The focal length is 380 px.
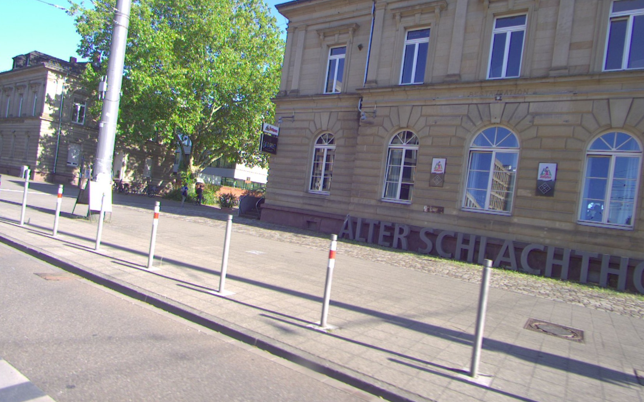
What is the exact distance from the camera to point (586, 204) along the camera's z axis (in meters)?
11.4

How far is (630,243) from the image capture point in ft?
33.5

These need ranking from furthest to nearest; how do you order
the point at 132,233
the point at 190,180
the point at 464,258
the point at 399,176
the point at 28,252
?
the point at 190,180 > the point at 399,176 > the point at 464,258 > the point at 132,233 > the point at 28,252

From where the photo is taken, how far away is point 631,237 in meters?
10.2

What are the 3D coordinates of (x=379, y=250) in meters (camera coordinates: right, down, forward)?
(2.00, 1.66, 13.14)

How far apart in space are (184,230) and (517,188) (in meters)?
10.7

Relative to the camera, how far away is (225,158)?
47.7 metres

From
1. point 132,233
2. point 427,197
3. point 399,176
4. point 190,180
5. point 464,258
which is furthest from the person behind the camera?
point 190,180

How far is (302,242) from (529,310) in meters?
7.66

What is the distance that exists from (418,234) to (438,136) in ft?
11.4

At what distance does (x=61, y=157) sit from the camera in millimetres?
36061

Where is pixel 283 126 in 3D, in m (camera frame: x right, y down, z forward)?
(-1.85, -3.47, 18.74)

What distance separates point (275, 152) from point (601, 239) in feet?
44.0

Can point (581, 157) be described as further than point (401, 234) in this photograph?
No

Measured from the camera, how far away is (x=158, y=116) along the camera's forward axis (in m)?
34.7

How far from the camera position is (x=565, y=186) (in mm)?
11206

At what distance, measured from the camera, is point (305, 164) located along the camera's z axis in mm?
17777

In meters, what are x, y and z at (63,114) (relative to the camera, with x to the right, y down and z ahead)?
(-23.41, -7.54, 36.06)

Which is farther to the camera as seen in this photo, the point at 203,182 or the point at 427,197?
the point at 203,182

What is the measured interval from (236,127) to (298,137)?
1877 centimetres

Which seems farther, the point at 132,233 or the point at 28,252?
the point at 132,233

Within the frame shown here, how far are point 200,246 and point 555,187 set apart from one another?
33.9 feet

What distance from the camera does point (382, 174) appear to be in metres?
15.0
